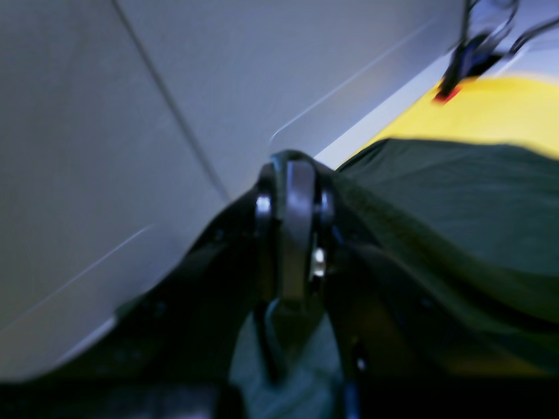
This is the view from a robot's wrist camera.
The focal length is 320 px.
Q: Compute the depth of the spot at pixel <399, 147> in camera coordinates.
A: 61.4 cm.
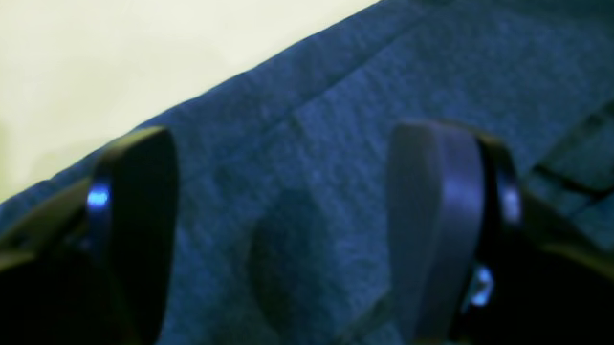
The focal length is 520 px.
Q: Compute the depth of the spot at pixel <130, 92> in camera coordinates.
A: 15.4 cm.
